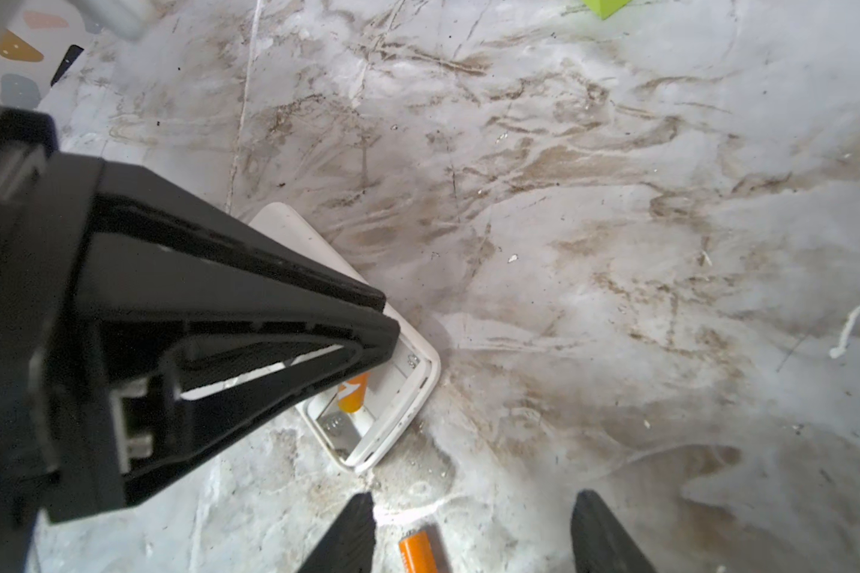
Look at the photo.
[request] For the held battery located at [354, 393], what's the left/right correction for the gripper? In cm, please. Round it. Use signs: + is left.
[reply] 5
[request] 4 cm forward along the gripper axis — would that still leave it short of the held battery located at [354, 393]? Reply YES or NO.
[reply] YES
[request] Is the fingertip distance to the remote control located at [405, 419] shorter than 3.7 cm? Reply YES or NO.
[reply] NO
